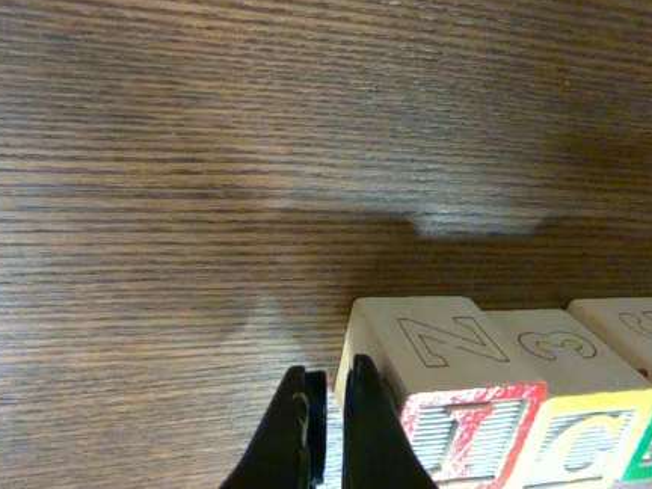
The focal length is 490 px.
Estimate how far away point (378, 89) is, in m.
0.09
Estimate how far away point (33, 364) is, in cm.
9.9
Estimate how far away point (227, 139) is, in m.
0.09
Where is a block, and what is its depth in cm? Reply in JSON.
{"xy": [462, 382], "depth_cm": 8.8}
